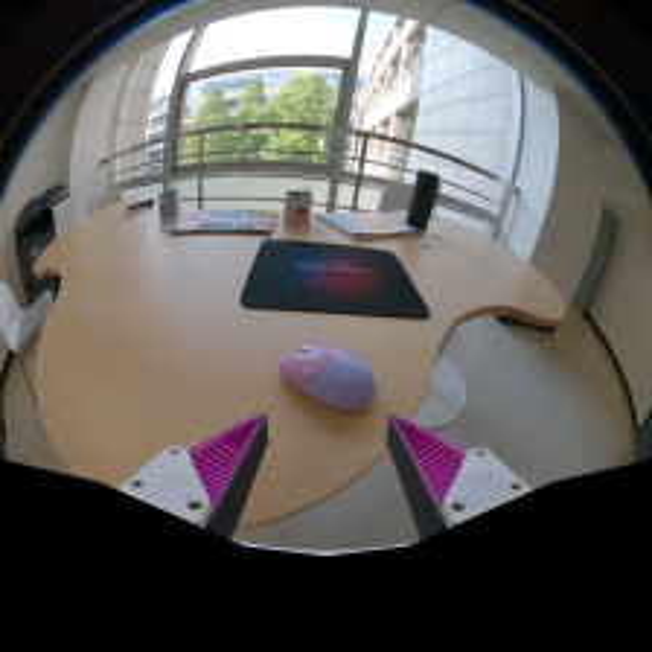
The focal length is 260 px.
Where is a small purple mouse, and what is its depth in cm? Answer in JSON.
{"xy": [330, 374], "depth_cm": 23.3}
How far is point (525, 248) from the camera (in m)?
1.48
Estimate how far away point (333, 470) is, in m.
0.19
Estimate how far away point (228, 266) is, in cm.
43.3
